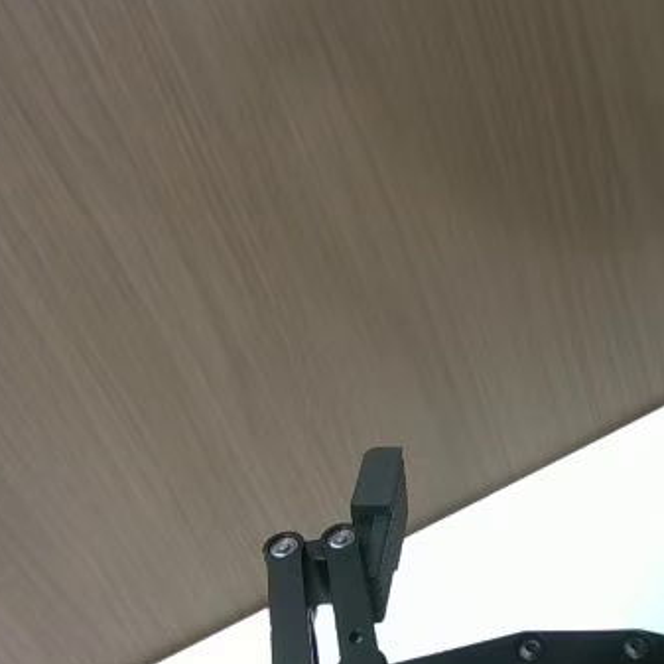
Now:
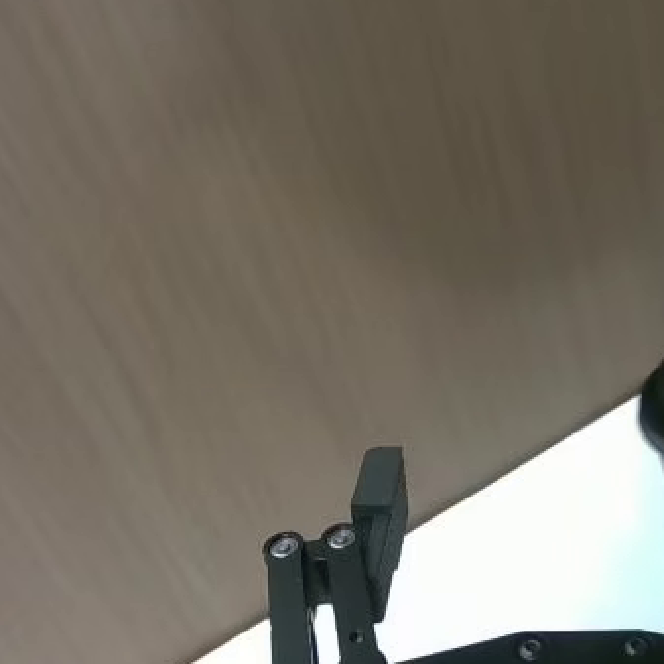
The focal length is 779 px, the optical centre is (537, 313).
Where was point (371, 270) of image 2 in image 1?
[463, 214]
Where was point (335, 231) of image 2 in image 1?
[427, 171]
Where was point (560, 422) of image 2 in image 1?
[659, 387]
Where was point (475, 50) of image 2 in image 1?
out of view
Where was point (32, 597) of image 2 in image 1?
[121, 526]
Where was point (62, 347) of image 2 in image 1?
[149, 279]
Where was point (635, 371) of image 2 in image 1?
out of view
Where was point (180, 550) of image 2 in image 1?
[262, 491]
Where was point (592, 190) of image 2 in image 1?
out of view
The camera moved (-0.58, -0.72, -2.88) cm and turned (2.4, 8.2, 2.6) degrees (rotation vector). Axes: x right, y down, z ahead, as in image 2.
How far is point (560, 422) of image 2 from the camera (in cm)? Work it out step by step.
In image 1: (659, 387)
Lens distortion: small
Corrected for the turn = (659, 387) rotated by (-2.4, -8.2, -2.6) degrees = (551, 416)
Disparity in x = 551 - 560 = -9 px, too small to triangulate
Estimated depth: about 49.2 cm
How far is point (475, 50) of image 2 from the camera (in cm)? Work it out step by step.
In image 1: out of view, so can't triangulate
Estimated depth: about 40.1 cm
